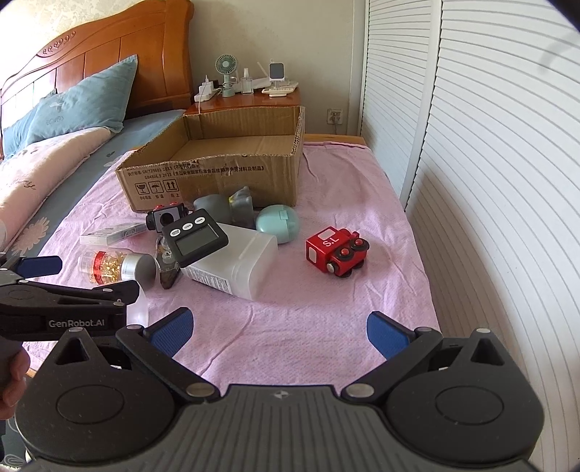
<question>Is pixel (298, 220) more distant from the camera than 50 cm?
A. Yes B. No</question>
<answer>B</answer>
<question>Is pixel (327, 157) nearer the camera than pixel (88, 309) is?
A. Yes B. No</question>
<answer>B</answer>
<question>Which one is more distant from the lens: pixel (285, 336) or pixel (111, 186)?
A. pixel (111, 186) B. pixel (285, 336)</question>
<answer>A</answer>
